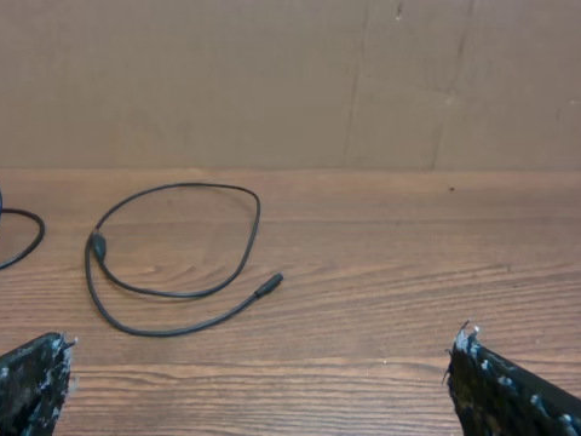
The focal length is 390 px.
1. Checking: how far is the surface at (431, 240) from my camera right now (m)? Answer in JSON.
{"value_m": 0.465}
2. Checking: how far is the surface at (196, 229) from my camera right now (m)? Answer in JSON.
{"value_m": 0.456}
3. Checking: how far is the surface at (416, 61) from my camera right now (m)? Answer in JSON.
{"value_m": 0.574}
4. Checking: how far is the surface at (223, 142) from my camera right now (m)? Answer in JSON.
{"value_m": 0.598}
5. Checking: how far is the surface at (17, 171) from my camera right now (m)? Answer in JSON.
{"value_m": 0.568}
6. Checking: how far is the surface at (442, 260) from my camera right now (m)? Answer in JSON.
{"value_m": 0.432}
